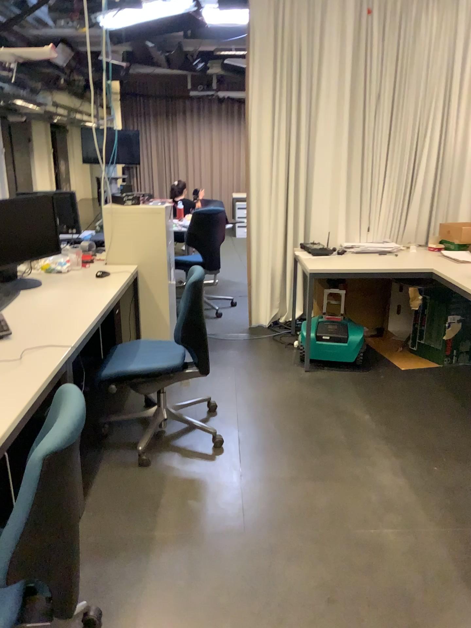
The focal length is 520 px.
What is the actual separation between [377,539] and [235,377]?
1644mm

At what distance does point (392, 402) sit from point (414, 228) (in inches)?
69.6

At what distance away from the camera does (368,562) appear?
1.94 meters

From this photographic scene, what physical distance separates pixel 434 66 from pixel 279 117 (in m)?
1.22

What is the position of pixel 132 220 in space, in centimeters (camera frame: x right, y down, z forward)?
(-69, -61, 348)

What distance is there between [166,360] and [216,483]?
0.64m

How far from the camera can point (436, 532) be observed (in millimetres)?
2100

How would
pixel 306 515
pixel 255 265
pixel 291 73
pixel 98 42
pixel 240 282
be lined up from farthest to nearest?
pixel 240 282 > pixel 255 265 > pixel 291 73 > pixel 98 42 > pixel 306 515

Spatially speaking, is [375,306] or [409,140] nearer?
[409,140]

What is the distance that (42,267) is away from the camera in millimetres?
3025

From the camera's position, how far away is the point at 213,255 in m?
4.72

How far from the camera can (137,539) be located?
2051mm

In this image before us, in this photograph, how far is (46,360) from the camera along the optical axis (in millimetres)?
1887

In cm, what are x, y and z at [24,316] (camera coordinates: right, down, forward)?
(-99, 2, 245)

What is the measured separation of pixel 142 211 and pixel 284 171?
131 centimetres

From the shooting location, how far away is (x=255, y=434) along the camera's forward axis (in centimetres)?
282

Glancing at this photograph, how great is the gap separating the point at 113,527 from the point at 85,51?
2.66m

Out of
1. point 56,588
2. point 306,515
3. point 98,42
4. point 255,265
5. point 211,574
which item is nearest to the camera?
point 56,588

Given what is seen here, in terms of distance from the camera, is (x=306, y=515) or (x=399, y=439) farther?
(x=399, y=439)

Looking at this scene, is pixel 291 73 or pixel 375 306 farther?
pixel 375 306

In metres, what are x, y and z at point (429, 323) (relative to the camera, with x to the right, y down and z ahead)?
(1.40, 0.08, 3.79)

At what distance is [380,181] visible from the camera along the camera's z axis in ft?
13.8

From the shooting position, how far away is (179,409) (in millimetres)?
3018
